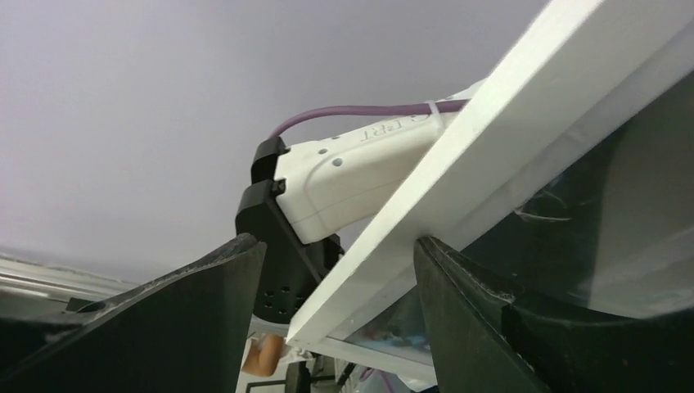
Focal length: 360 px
The spot at pixel (497, 248) or the white bar at (490, 146), farther from camera? -> The spot at pixel (497, 248).
Depth of the spot at pixel (171, 318) from the viewer? [centimeters] -> 7.4 cm.
